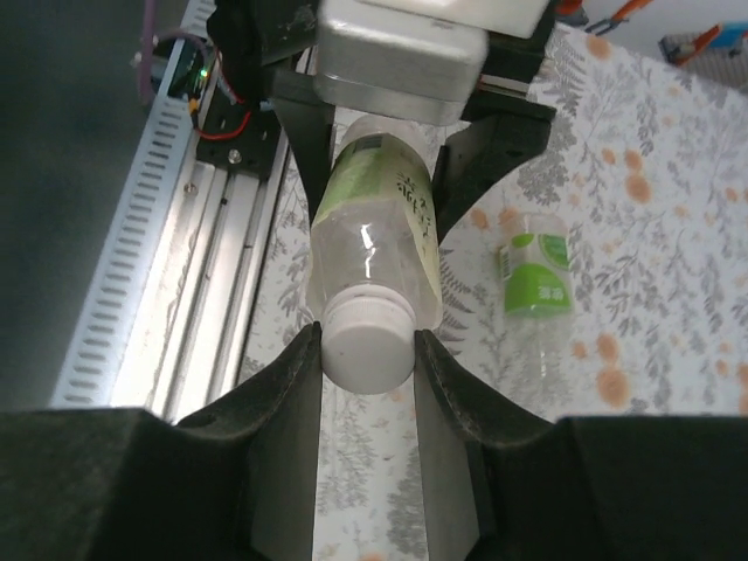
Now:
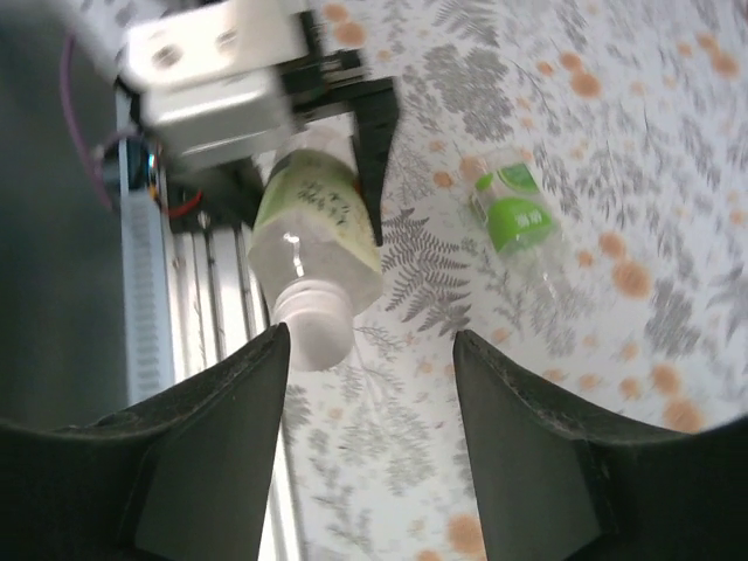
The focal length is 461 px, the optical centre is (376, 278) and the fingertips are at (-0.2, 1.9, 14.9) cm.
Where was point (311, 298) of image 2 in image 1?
[385, 310]
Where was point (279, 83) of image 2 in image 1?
[486, 55]
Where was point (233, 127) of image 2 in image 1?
[400, 76]
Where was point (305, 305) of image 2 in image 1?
[379, 316]
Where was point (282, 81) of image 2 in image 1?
[487, 53]
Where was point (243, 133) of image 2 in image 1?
[397, 89]
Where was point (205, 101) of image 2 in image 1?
[399, 31]
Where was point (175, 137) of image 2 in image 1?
[340, 54]
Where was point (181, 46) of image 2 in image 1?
out of view
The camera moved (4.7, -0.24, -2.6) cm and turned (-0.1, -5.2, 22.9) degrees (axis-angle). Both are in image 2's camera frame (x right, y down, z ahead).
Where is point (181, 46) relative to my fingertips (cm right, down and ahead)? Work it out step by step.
Match in image 1: out of view, so can't triangulate
Depth by eye ≈ 14.0 cm
Right of the camera = (x - centre x) × depth / focal length = (181 - 376) × 14.0 / 461 = -5.9 cm
Down from the camera = (y - centre y) × depth / focal length = (46 - 278) × 14.0 / 461 = -7.0 cm
From the fingertips = (right, down, depth) - fingertips = (-5.9, -7.0, 14.0) - (-0.2, 1.9, 14.9) = (-5.7, -8.9, -0.9) cm
Between the fingers? no
